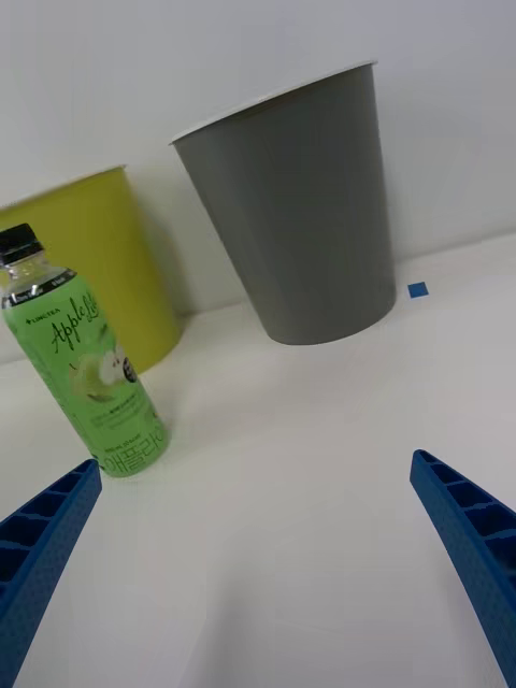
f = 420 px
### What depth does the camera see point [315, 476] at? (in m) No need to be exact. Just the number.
0.28

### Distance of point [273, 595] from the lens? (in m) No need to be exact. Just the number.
0.22

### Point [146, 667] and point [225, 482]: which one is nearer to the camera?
point [146, 667]

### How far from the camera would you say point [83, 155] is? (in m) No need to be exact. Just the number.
0.56

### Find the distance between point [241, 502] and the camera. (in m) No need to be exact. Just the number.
0.28

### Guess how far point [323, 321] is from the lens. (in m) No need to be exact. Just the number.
0.43

